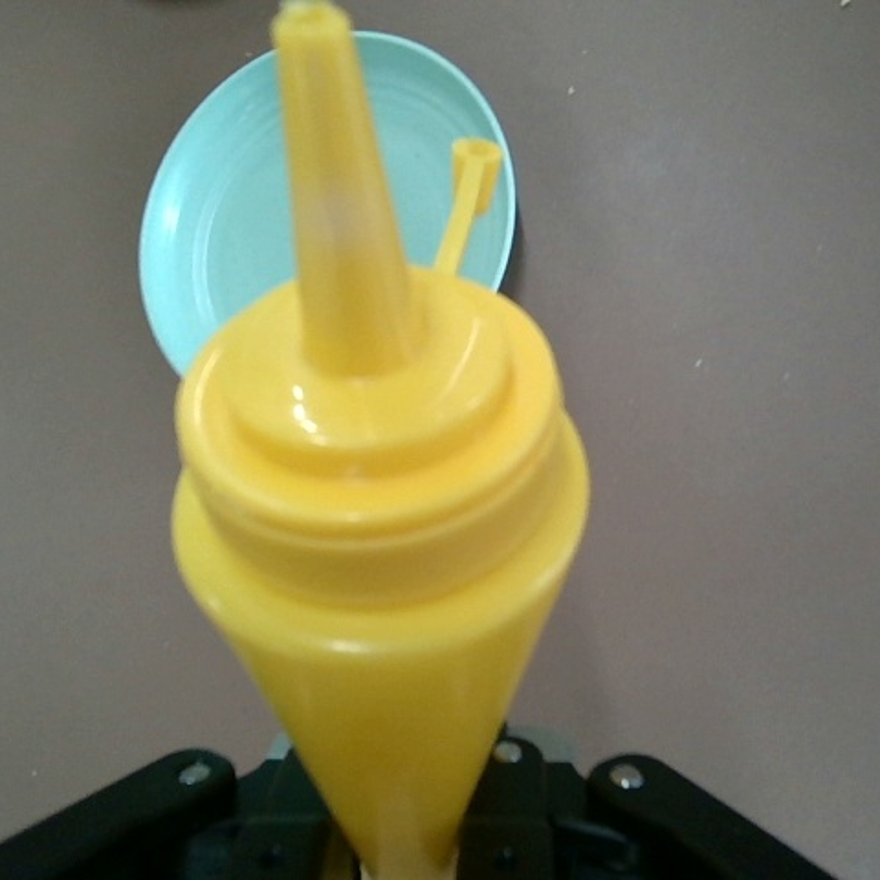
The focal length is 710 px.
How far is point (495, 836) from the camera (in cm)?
9.0
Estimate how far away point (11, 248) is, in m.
0.422
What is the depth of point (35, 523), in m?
0.395
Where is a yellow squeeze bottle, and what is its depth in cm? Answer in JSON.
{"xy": [382, 499], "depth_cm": 6.5}
